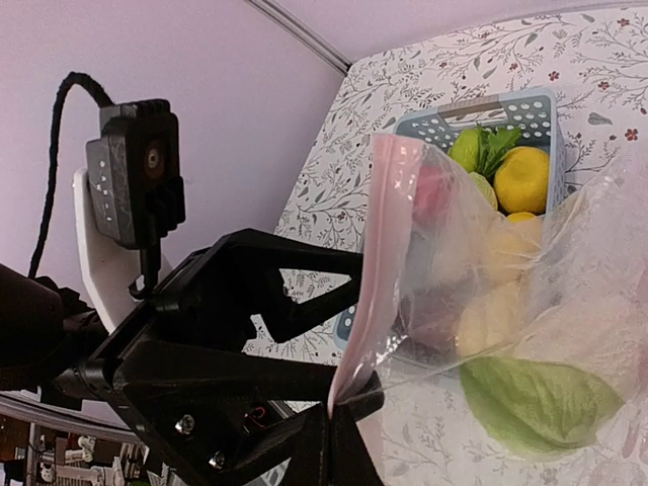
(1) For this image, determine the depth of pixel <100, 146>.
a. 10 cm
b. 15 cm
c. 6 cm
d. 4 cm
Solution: a. 10 cm
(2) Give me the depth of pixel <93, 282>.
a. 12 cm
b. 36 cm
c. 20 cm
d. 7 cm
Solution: a. 12 cm
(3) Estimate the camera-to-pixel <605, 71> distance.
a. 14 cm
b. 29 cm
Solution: b. 29 cm
